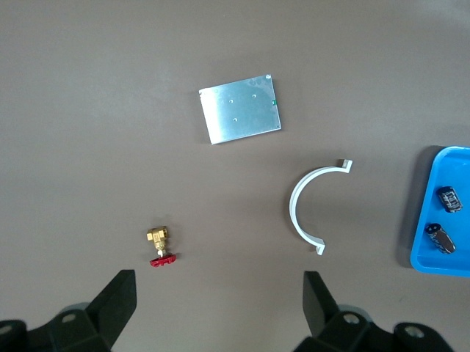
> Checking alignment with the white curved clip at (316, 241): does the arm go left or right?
In the photo, the white curved clip at (316, 241) is found to the right of the gripper.
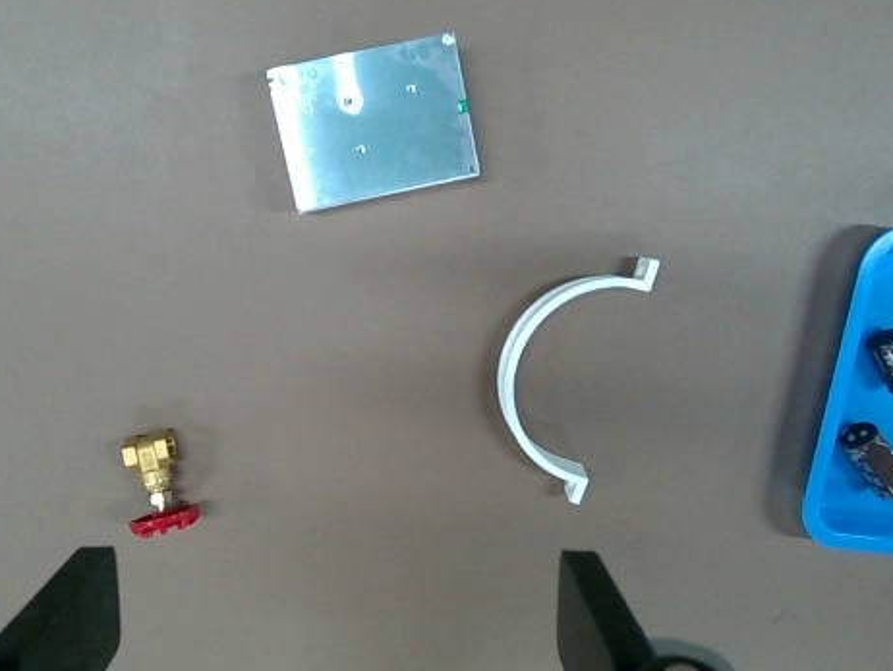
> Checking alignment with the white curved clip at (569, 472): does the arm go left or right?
In the photo, the white curved clip at (569, 472) is found to the right of the gripper.
